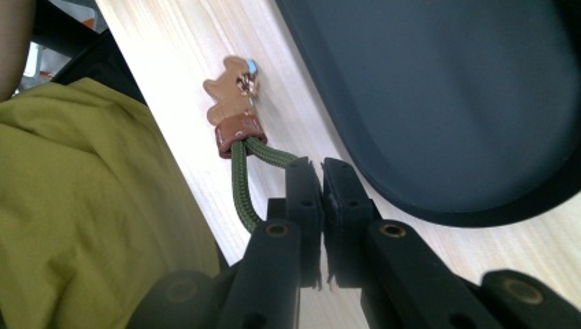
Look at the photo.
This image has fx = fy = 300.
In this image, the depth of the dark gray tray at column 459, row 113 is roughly 19.6 centimetres.
